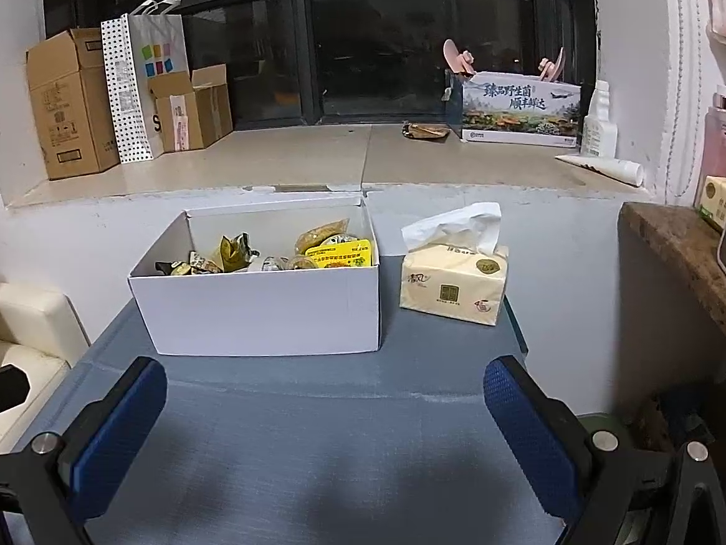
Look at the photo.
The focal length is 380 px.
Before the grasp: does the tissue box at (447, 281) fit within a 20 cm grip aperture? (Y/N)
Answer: Y
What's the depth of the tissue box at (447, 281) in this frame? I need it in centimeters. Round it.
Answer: Seen from the camera, the tissue box at (447, 281) lies at a depth of 46 cm.
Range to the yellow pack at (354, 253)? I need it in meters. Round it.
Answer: The depth of the yellow pack at (354, 253) is 0.48 m.
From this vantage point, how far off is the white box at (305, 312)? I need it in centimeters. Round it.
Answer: The white box at (305, 312) lies at roughly 42 cm from the camera.
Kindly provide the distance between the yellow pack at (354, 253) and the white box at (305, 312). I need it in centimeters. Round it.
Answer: distance from the yellow pack at (354, 253) to the white box at (305, 312) is roughly 11 cm
